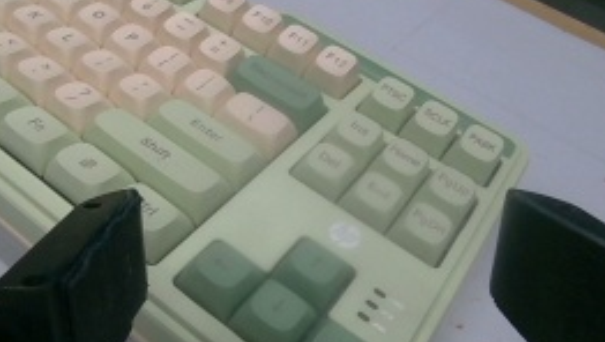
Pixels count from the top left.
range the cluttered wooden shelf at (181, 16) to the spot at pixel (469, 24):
not visible
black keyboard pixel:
not in this picture
